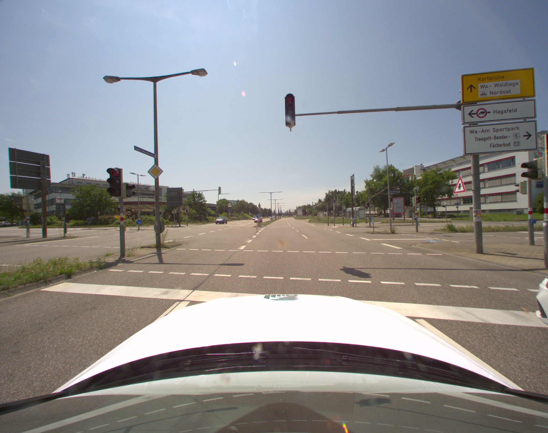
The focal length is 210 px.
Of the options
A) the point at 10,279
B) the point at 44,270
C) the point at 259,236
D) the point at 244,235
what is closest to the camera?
the point at 10,279

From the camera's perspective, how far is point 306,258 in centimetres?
739

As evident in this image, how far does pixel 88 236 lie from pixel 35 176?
5750 millimetres

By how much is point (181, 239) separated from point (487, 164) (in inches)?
2308

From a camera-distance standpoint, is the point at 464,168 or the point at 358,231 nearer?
the point at 358,231

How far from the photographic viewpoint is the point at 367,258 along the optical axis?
23.8 ft

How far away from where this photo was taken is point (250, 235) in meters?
17.0

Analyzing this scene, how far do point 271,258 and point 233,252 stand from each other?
2.32 metres

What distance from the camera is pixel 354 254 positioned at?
7.91 metres

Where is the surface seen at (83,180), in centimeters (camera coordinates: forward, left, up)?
(7974, 7238, 1341)

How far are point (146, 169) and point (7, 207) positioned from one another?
8726 centimetres

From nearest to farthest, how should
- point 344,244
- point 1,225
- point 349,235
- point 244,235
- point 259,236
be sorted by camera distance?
point 344,244
point 349,235
point 259,236
point 244,235
point 1,225

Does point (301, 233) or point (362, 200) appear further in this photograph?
point (362, 200)

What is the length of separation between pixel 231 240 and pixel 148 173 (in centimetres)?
594

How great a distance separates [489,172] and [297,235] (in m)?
49.8

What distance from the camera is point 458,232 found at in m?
15.6

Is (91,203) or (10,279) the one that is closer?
(10,279)

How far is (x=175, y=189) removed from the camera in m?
35.5

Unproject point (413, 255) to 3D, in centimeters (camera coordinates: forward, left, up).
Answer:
(766, -523, -144)

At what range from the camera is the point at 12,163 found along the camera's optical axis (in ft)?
51.1

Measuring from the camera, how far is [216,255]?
8372 millimetres

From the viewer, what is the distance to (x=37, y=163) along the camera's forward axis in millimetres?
16804

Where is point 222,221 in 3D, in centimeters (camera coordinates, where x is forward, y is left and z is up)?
(4533, 1120, -112)
